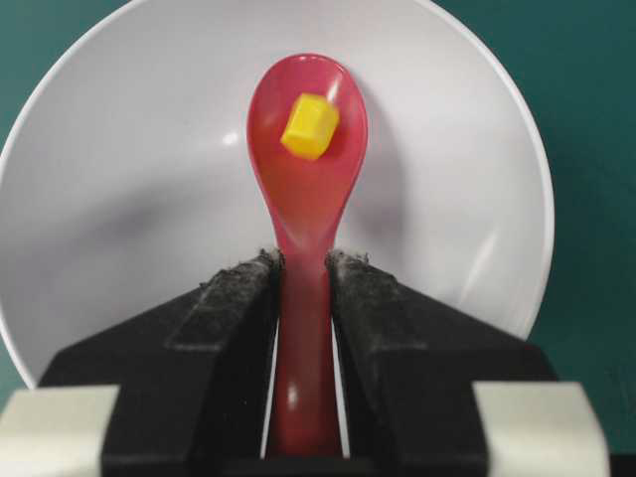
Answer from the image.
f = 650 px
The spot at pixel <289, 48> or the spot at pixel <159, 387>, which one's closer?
The spot at pixel <159, 387>

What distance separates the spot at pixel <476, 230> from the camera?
~19.2 cm

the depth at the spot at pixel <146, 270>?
~21.6 cm

